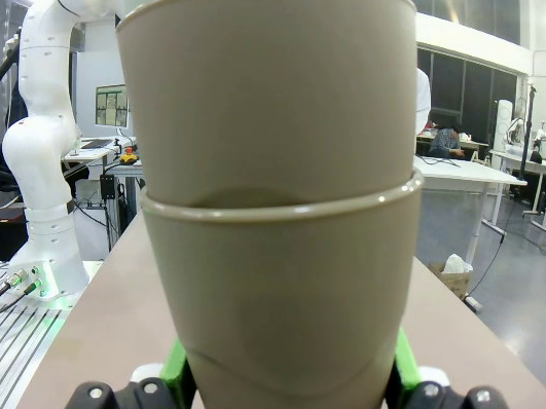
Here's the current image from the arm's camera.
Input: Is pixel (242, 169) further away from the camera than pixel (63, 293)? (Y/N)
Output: N
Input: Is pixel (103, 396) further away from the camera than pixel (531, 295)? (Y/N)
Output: N
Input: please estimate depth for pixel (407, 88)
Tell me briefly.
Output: It's roughly 7.0 cm from the lens.
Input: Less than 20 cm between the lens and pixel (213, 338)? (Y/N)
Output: Y
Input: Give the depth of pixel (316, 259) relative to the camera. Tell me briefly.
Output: Around 6.9 cm.
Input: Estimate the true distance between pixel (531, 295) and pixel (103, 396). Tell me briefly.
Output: Just about 299.0 cm.
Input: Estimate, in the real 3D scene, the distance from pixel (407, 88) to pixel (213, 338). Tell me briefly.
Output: Straight line: 7.0 cm.
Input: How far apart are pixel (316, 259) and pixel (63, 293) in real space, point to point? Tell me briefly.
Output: Close to 82.5 cm.
